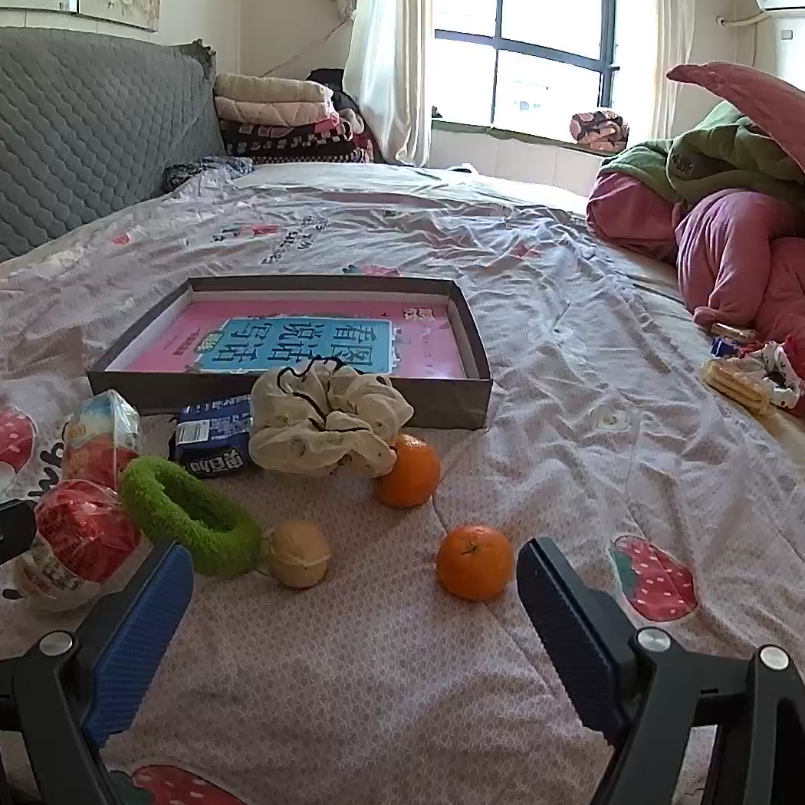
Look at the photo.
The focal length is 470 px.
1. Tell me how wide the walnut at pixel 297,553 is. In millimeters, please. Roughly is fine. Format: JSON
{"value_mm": 32}
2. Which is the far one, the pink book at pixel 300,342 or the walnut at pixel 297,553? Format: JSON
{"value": "pink book"}
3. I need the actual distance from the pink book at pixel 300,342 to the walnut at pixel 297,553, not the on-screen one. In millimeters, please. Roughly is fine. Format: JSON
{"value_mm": 252}
